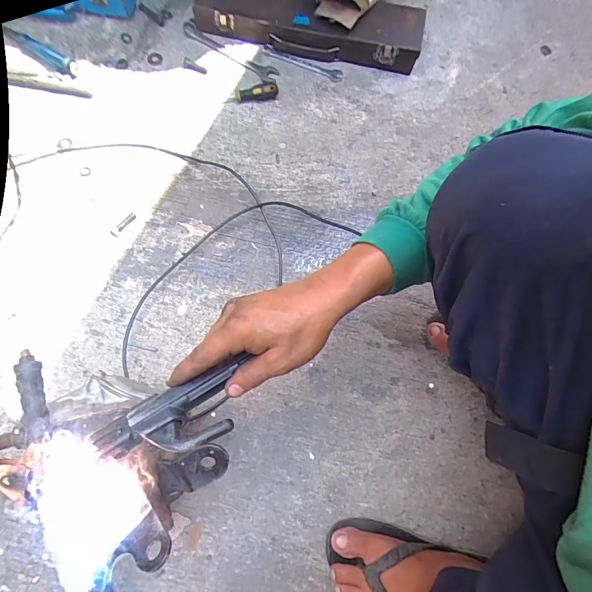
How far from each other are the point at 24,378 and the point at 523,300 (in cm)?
40.7

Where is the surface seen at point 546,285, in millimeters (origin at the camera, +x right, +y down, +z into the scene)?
(131, -6, 195)

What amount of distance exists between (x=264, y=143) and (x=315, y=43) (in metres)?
0.260

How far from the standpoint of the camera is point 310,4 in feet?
2.468

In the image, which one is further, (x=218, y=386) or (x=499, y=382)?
(x=218, y=386)

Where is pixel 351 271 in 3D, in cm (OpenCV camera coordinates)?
(4.8, -2.1, 32.1)

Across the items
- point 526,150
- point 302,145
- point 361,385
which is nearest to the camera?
point 526,150

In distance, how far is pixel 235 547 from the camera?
48.3cm

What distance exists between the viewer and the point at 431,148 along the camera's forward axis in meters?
0.685

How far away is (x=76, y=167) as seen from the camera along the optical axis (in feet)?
2.146

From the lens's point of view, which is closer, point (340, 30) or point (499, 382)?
point (499, 382)

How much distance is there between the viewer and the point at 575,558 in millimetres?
238

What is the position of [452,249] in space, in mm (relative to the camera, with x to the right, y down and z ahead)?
(95, -28, 226)

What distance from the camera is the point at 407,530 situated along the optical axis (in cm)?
49.4

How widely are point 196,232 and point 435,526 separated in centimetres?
55.3

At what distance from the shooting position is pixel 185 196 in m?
0.642

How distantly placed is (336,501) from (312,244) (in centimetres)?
37.8

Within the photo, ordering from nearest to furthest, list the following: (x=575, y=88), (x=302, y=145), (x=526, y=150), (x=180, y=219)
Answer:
(x=526, y=150) < (x=180, y=219) < (x=302, y=145) < (x=575, y=88)

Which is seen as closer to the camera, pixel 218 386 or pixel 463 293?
pixel 463 293

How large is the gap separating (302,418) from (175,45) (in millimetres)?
768

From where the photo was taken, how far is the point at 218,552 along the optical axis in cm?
48.1

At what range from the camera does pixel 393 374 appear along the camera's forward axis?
0.556 metres

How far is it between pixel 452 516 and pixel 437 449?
0.084 m
